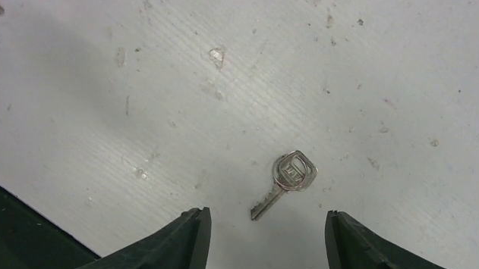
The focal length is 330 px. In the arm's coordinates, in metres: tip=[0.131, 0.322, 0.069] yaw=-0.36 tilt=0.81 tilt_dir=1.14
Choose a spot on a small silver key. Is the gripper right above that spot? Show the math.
Small silver key: pixel (294, 171)
Going straight down, the gripper lands at: (260, 196)
Error right in the image ≈ 0.023 m
Error up in the image ≈ 0.016 m
Image right, in the arm's axes = (cos(yaw), sin(yaw)) = (cos(-0.36), sin(-0.36)) = (0.936, -0.352)
Image up, in the arm's axes = (-sin(yaw), cos(yaw)) = (0.352, 0.936)
Move = error right × image right + error up × image up = 0.023 × (0.936, -0.352) + 0.016 × (0.352, 0.936) = (0.027, 0.007) m
New position = tip + move = (0.131, 0.322) + (0.027, 0.007) = (0.158, 0.329) m
Distance to move = √(0.027² + 0.007²) = 0.028 m
Lined up (within 0.02 m)? 0.028 ≥ 0.02, so no
